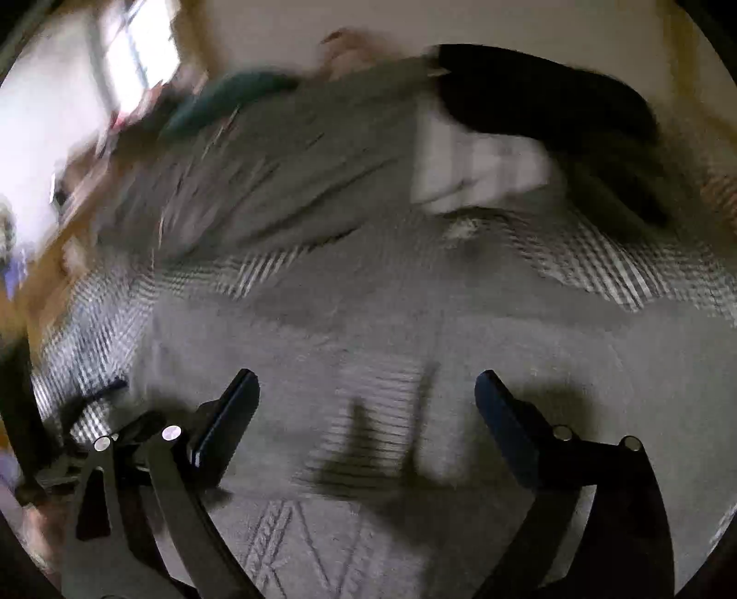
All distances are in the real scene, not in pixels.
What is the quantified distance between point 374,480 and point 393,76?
0.740 metres

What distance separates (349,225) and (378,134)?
131mm

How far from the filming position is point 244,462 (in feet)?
0.530

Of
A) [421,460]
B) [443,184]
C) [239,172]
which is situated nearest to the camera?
[421,460]

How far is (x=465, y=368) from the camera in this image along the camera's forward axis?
0.171m

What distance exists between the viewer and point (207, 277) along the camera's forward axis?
0.367 m

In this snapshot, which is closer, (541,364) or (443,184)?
(541,364)

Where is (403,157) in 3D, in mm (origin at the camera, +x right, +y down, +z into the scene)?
(40, -165, 298)

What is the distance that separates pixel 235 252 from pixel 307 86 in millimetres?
533

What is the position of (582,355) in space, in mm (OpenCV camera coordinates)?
(142, 37, 146)

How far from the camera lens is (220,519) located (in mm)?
134

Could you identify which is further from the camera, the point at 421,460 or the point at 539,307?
the point at 539,307

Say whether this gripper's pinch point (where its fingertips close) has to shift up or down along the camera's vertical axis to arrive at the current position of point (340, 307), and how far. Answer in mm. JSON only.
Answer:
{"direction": "up", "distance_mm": 31}

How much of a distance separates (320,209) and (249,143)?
249 mm

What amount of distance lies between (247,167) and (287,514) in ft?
1.444

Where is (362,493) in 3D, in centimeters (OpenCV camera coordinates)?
(-0.3, 11.4, 13.9)

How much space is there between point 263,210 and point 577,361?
37.7cm

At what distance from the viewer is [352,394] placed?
17.9 cm

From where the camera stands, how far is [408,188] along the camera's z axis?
0.299 metres

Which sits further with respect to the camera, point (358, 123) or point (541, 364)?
point (358, 123)

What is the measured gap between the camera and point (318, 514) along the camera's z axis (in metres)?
0.134

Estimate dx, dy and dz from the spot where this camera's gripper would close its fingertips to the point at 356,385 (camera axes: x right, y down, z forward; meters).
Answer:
(-0.009, 0.020, 0.054)

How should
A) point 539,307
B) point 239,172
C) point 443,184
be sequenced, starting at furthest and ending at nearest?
point 239,172 → point 443,184 → point 539,307

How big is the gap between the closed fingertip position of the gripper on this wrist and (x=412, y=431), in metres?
0.055

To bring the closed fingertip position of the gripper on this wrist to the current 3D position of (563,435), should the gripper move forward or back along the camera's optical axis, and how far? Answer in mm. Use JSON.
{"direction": "back", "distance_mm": 67}

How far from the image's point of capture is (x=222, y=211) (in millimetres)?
367

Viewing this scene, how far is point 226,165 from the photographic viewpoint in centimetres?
40.2
